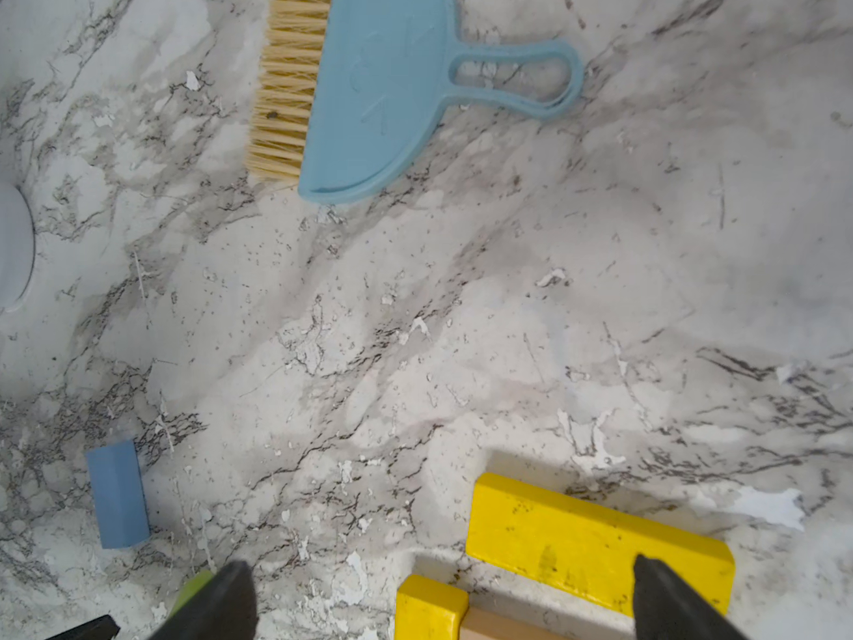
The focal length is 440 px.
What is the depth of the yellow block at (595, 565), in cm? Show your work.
True size ≈ 3.3 cm
Opposite edges: (586, 599), (612, 510)
Apparent size = √((612 - 586)² + (599 - 510)²) = 93 px
Depth = focal length × true size / apparent size = 440 × 3.3 / 93 = 15.6 cm
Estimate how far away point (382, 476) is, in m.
0.21
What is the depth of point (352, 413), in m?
0.22
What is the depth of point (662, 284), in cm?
16.0
